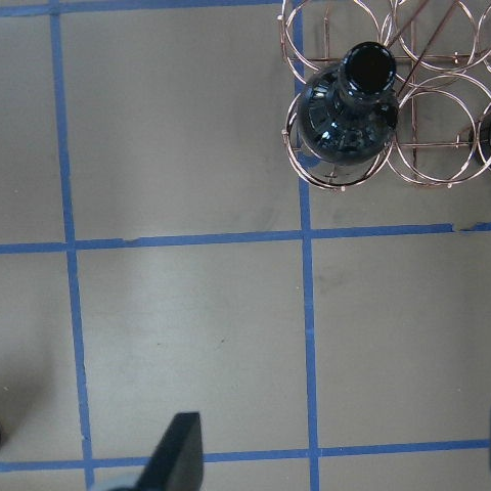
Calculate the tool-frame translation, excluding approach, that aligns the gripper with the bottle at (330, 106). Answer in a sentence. To line the gripper up with the bottle at (330, 106) in its own frame, it should move 0.003 meters right and 0.134 meters up.
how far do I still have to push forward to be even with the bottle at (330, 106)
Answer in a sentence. The axial distance from the jaws to the bottle at (330, 106) is 0.155 meters.
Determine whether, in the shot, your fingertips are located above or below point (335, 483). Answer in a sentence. In the shot, the fingertips are above point (335, 483).
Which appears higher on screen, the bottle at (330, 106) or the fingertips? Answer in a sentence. The bottle at (330, 106) is higher in the photo.
